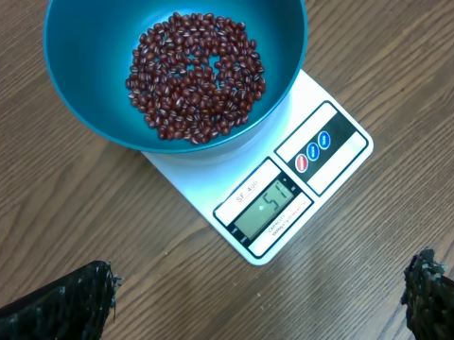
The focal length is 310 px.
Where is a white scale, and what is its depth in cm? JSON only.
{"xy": [258, 182], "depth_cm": 25.9}
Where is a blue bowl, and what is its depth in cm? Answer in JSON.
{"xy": [95, 28], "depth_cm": 22.9}
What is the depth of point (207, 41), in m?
0.255
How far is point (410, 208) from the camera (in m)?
0.278
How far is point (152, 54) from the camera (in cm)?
25.3
